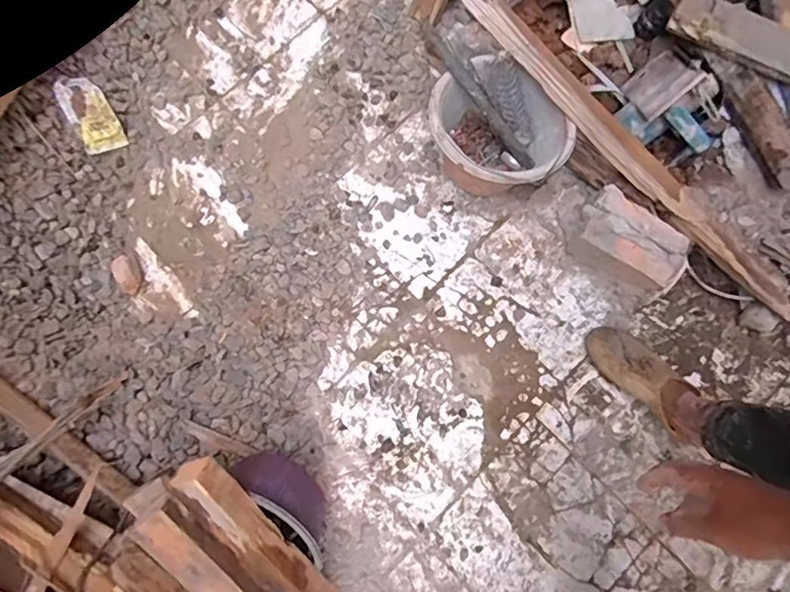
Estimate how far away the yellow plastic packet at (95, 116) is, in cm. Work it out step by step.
Edges: (68, 78), (111, 151)
Actual size ≈ 16.5 cm
Size in pixels = sqrt((111 - 68)^2 + (151 - 78)^2) = 85 px
Focal length ≈ 510 px
Depth = focal length * actual size / size in pixels = 510 * 16.5 / 85 = 99.0 cm
